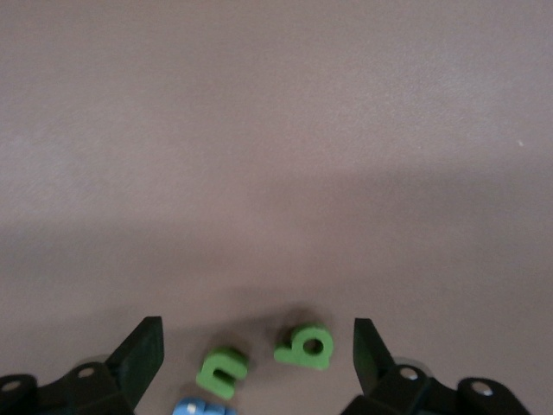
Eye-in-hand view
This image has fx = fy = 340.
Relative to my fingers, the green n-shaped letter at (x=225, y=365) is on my left.
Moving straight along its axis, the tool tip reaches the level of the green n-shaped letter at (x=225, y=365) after 2.2 cm.
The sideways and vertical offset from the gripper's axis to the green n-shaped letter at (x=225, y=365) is 2.0 cm left and 2.7 cm down.
